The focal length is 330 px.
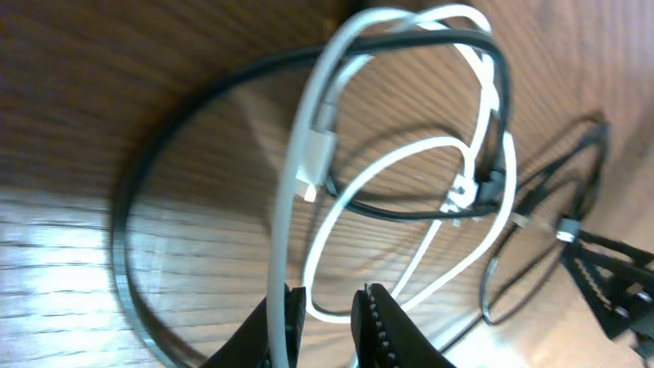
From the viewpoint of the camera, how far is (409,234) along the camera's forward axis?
0.557 feet

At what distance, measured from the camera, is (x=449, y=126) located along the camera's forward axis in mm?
143

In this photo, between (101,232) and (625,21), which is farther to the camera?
(625,21)

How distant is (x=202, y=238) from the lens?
98 millimetres

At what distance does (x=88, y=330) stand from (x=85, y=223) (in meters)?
0.036

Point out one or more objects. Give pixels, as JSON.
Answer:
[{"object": "white cable", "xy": [316, 133]}]

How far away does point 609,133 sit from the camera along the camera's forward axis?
0.295 meters

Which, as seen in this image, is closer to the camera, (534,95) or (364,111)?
(364,111)

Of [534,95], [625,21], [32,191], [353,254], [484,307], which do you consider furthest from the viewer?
[484,307]

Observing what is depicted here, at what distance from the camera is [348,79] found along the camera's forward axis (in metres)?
0.100

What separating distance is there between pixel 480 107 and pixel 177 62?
129 millimetres

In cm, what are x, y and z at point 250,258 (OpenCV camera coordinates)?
(-2.7, 2.5, 11.4)

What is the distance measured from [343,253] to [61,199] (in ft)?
0.330

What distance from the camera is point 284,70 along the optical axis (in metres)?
0.087

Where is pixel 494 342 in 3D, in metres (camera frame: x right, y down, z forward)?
(0.232, 0.223, 0.463)

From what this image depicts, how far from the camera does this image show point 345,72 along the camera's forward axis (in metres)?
0.096

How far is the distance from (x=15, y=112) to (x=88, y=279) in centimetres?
4.4

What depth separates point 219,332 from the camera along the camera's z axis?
12.3 cm
